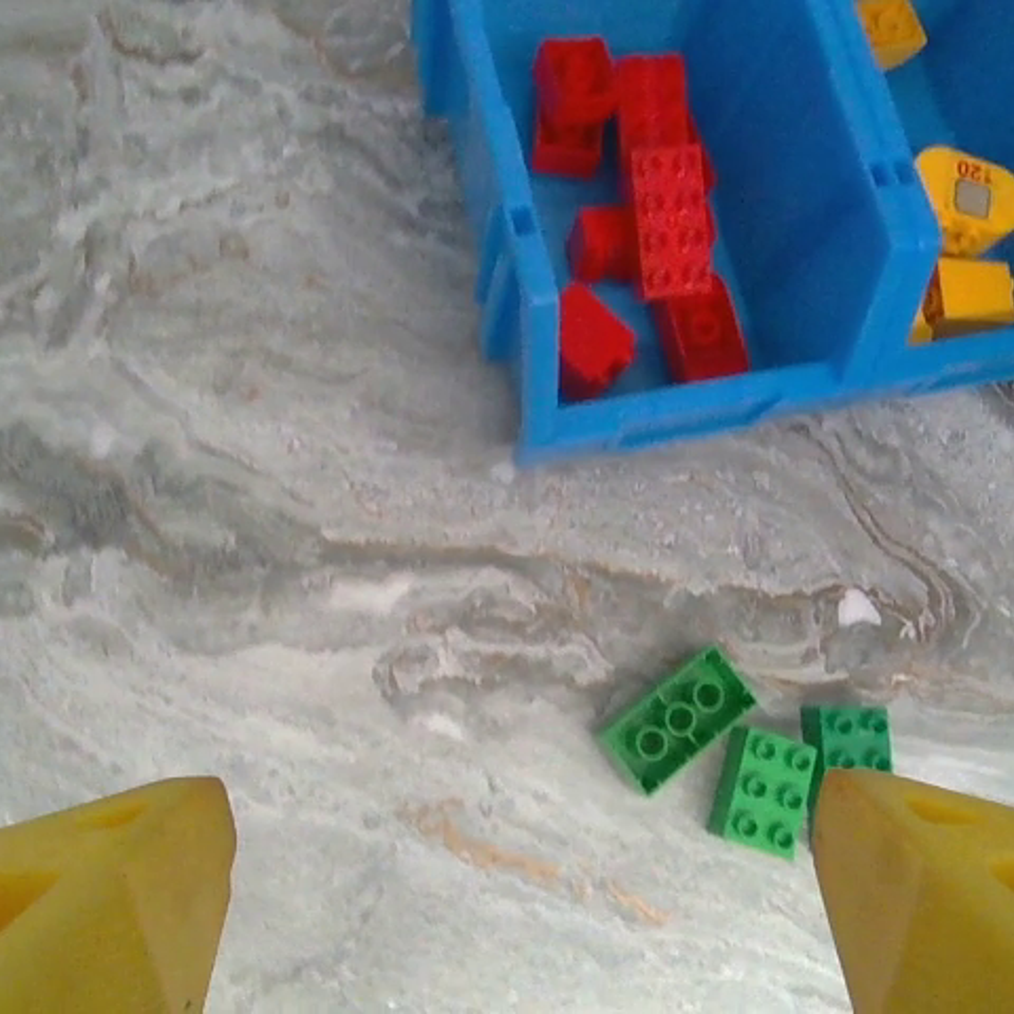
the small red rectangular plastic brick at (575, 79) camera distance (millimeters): 387
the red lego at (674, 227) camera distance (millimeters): 361
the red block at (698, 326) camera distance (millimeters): 385
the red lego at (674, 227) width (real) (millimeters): 33
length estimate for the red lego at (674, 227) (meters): 0.064
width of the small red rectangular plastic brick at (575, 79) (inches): 1.4
